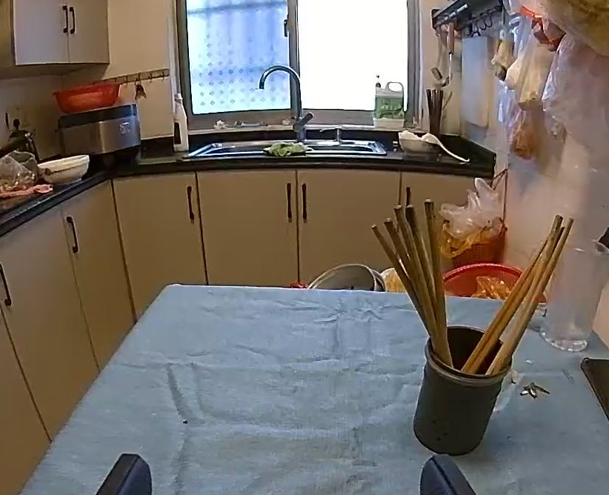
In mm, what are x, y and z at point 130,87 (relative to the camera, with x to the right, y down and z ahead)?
(-834, -826, 2049)

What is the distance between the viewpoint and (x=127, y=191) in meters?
1.67

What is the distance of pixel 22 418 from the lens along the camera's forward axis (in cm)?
106.1

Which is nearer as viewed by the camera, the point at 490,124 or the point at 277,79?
the point at 490,124

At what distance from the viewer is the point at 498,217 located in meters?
1.35

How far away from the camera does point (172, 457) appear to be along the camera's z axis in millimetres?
376

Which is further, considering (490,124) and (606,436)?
(490,124)

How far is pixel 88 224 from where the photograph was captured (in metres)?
1.49

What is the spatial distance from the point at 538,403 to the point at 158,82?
2.10 metres

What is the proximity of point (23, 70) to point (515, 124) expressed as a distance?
69.03 inches

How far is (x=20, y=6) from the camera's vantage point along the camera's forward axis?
1272 mm

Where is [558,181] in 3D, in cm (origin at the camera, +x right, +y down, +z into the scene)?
(62.3, -19.2, 99.8)

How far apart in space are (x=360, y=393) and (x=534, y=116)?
3.200 ft

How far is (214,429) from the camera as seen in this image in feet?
1.36

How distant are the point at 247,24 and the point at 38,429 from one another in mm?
1978

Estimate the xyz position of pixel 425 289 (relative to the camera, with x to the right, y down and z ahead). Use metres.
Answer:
(0.098, 0.032, 0.359)

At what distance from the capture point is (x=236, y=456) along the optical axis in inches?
14.98

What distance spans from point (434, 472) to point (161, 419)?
15.40 inches

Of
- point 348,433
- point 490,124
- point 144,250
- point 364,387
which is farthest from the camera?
point 144,250

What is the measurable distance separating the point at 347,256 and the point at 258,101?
98.1 centimetres

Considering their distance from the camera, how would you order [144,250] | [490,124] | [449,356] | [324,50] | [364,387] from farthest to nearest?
[324,50], [144,250], [490,124], [364,387], [449,356]

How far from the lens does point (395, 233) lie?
0.36m

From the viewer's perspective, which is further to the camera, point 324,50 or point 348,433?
point 324,50
